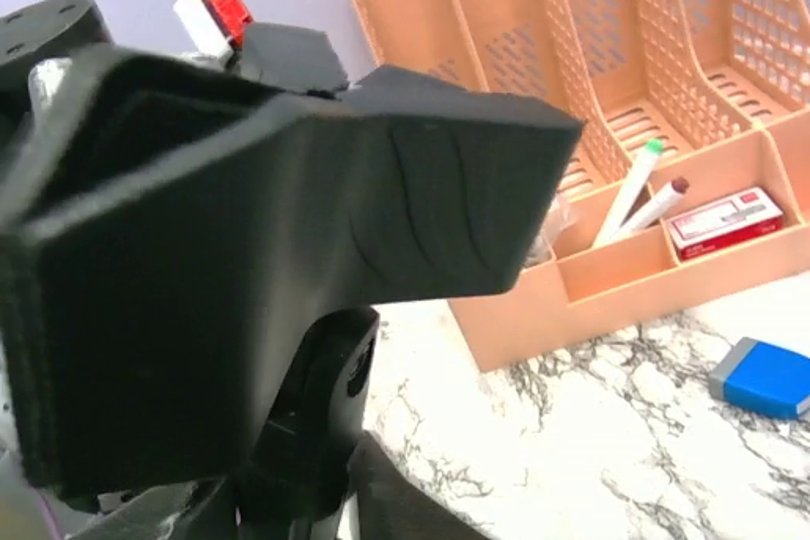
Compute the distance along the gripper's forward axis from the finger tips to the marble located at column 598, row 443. approx. 15.1 centimeters
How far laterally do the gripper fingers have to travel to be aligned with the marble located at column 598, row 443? right: 19.9 centimeters
